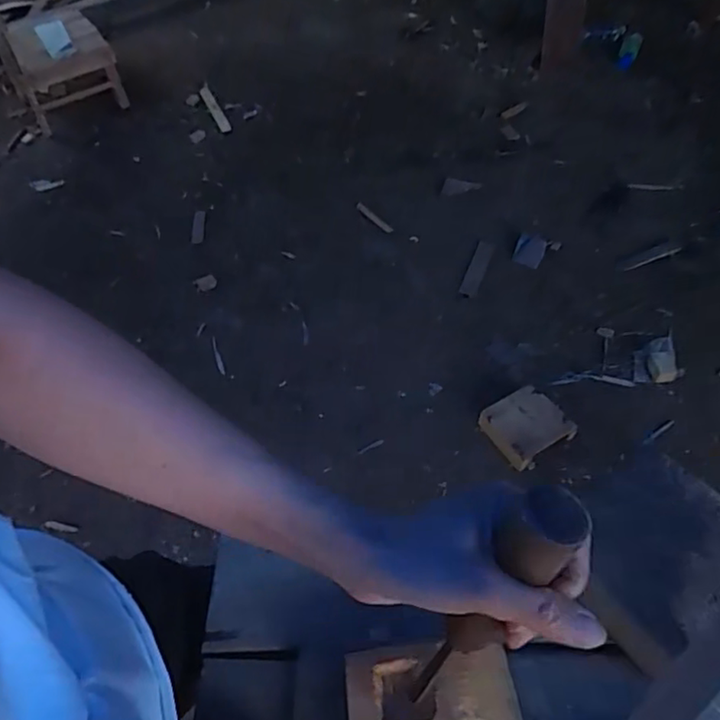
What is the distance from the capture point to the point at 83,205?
1.94 metres

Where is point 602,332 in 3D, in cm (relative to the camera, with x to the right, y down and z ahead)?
(62.4, -7.0, 156.5)

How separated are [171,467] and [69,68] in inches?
88.07

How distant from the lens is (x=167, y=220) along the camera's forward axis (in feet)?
6.19

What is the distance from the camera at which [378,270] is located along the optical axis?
1739 millimetres

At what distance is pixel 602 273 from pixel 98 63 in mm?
1778

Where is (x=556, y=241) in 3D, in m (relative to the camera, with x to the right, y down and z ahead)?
(0.575, -0.346, 1.784)

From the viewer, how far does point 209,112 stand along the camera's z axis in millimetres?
2231

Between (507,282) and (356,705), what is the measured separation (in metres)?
1.39

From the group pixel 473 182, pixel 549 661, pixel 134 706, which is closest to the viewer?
pixel 134 706

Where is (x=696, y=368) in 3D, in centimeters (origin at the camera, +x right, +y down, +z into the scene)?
(80.8, 1.9, 146.1)

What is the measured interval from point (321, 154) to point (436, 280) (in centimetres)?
69.7

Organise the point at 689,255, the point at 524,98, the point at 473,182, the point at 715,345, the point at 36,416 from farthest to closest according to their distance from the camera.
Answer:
1. the point at 524,98
2. the point at 473,182
3. the point at 689,255
4. the point at 715,345
5. the point at 36,416

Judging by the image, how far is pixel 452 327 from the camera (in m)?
1.58

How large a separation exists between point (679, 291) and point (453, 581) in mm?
1568

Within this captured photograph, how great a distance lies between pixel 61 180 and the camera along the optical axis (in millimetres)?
2010

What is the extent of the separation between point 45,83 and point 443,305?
5.357ft

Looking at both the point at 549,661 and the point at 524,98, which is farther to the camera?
the point at 524,98

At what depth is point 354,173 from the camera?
1.95 meters

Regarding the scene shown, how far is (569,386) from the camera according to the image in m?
1.47

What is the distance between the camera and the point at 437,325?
1588mm

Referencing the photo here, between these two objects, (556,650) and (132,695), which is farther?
(556,650)

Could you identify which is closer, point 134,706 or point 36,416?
point 36,416
